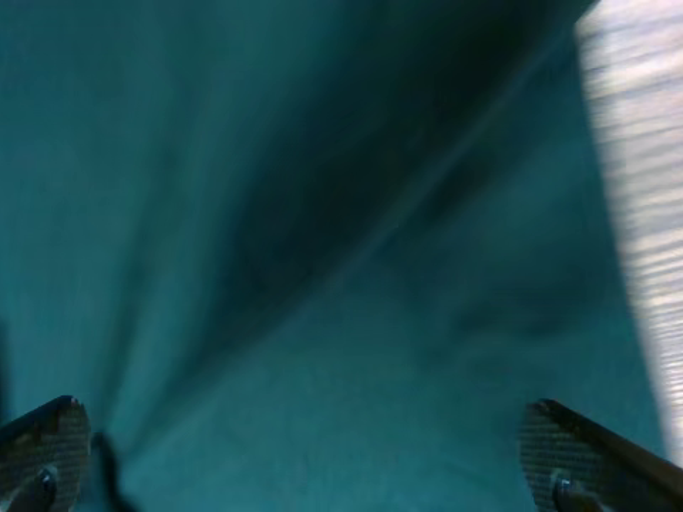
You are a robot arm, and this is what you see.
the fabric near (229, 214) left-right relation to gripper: left
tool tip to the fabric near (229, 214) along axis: 88 millimeters
